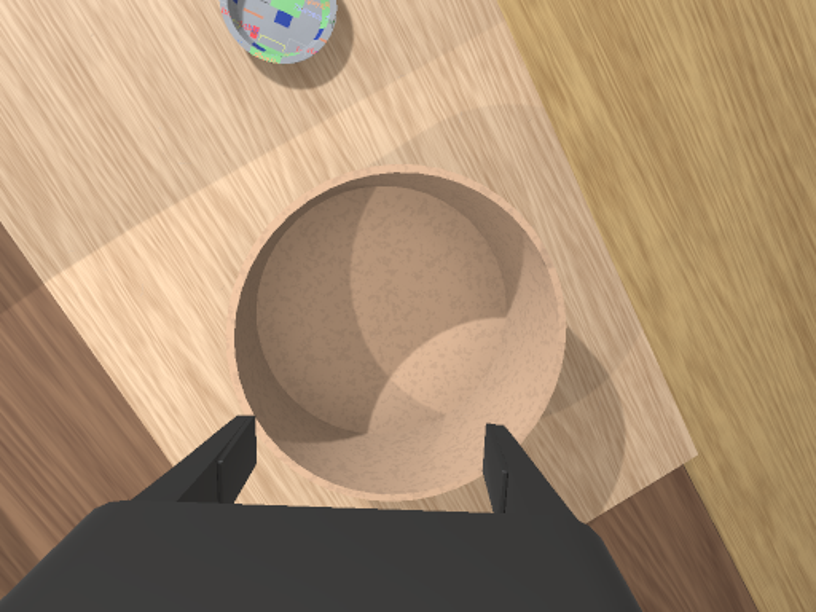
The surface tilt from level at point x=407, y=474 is 90 degrees.
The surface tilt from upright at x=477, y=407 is 0 degrees.
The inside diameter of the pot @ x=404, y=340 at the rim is 19.0 cm.
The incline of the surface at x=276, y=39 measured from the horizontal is 0 degrees.
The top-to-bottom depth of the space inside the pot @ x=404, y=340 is 9.4 cm.
